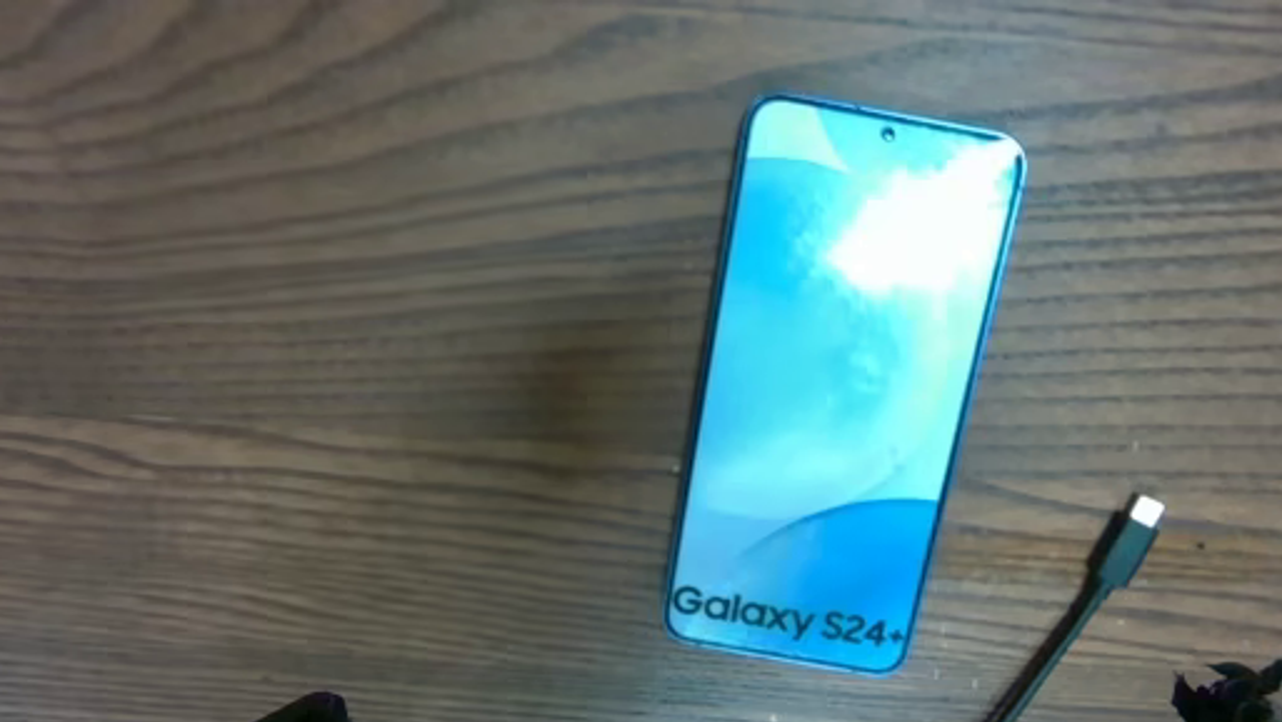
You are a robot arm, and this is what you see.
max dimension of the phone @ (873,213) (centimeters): 16
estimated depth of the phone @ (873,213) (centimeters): 22
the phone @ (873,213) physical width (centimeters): 8
